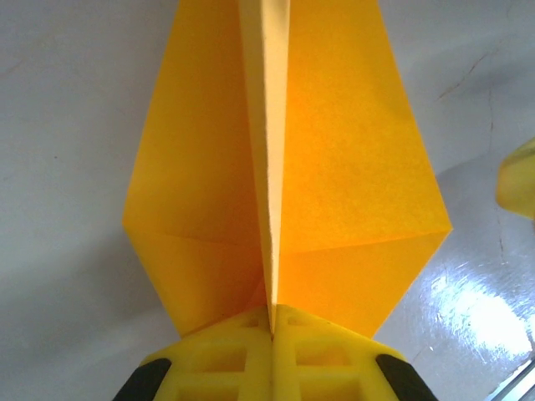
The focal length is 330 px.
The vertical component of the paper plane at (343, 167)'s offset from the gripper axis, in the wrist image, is 1.5 inches up.
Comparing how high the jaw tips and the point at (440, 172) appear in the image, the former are lower.
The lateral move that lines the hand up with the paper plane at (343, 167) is 0.8 inches right.
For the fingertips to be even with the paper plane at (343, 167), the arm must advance 0.8 inches.
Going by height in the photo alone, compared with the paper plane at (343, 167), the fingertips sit lower.
